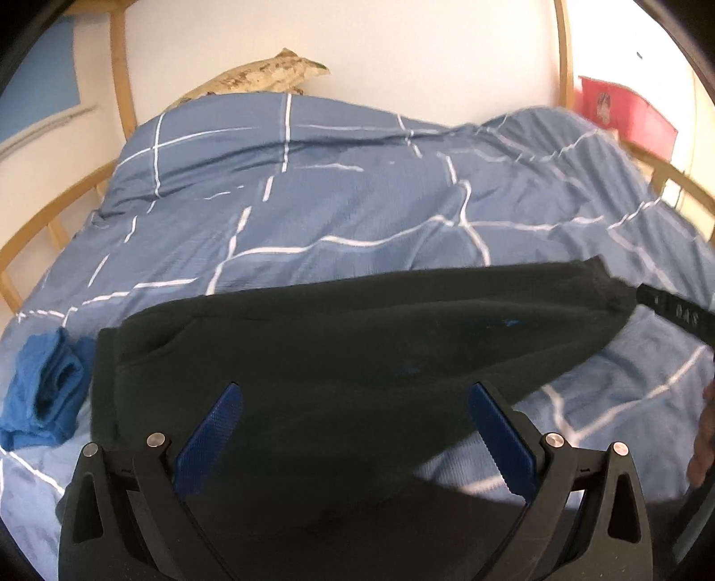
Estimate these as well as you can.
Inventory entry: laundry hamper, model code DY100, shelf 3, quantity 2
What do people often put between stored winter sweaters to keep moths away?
Cedar blocks or lavender sachets
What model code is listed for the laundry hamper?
The laundry hamper's model code is DY100.
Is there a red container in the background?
Yes, there is a red container in the background on the right.
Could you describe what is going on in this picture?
A dark garment is spread out over blue bedding with white lines, with a small blue cloth off to the left. Gripper jaws reach in from the bottom, and another dark tool and part of a hand show at the right edge. Wooden rails and a pale wall are visible behind.
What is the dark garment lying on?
Blue bedding with white lines
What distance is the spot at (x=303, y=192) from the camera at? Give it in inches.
15.4 inches.
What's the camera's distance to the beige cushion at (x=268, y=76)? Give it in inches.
19.7 inches.
